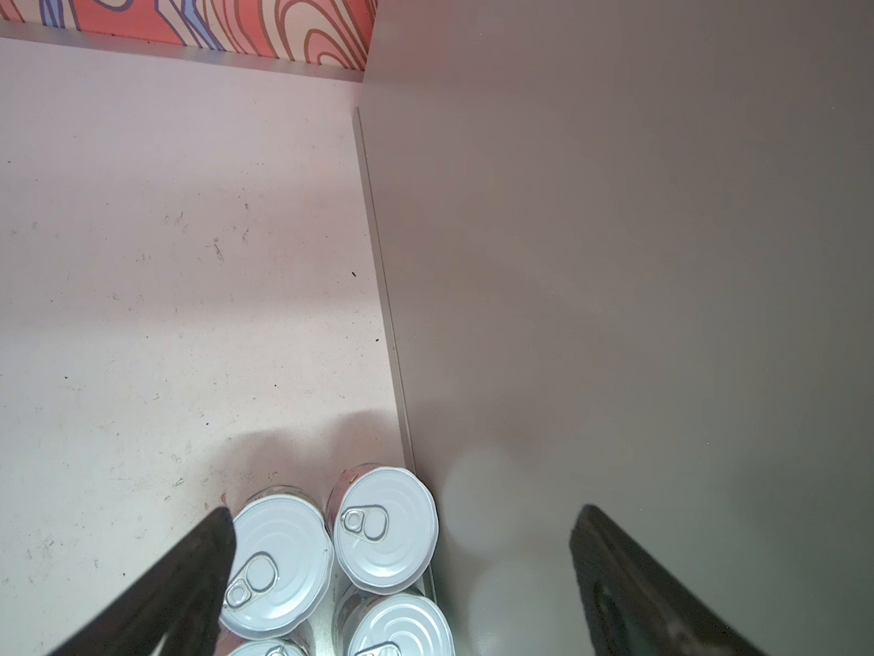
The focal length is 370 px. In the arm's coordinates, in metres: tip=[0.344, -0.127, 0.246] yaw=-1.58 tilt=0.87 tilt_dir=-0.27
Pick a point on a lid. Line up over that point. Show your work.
Lid: at (385, 525)
Going straight down, the gripper lands at: (317, 492)
Error right in the image: about 0.042 m
Error up in the image: about -0.018 m
Image right, in the arm's axes = (cos(yaw), sin(yaw)) = (cos(-1.58), sin(-1.58)) = (-0.009, -1.000)
Image up, in the arm's axes = (-sin(yaw), cos(yaw)) = (1.000, -0.009)
Move = error right * image right + error up * image up = 0.042 * (-0.009, -1.000) + (-0.018) * (1.000, -0.009) = (-0.018, -0.042) m
Goal = tip + move = (0.344, -0.127) + (-0.018, -0.042) = (0.326, -0.169) m
Distance to move = sqrt((-0.018)^2 + (-0.042)^2) = 0.046 m
Lined up before moving (within 0.02 m)? 0.046 >= 0.02, so no
